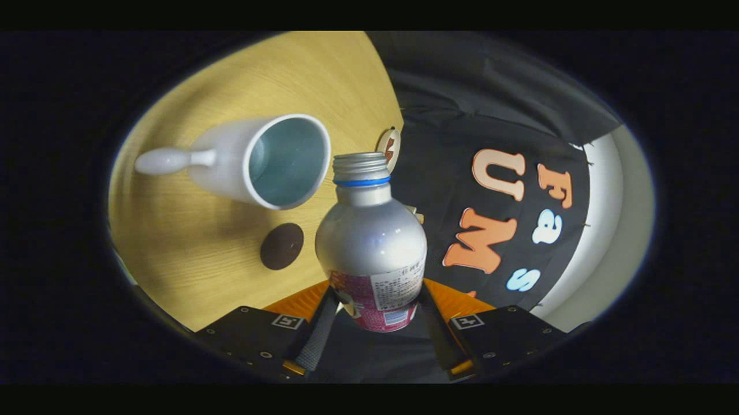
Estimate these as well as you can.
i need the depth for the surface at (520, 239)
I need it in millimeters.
Roughly 691 millimeters from the viewpoint.
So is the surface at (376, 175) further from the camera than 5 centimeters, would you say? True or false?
True.
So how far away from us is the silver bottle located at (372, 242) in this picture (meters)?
It's about 0.091 meters away.
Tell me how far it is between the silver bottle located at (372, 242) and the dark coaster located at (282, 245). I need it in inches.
Somewhere around 10.5 inches.
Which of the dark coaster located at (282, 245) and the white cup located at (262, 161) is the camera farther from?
The dark coaster is more distant.
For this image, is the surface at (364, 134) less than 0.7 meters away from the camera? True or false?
True.
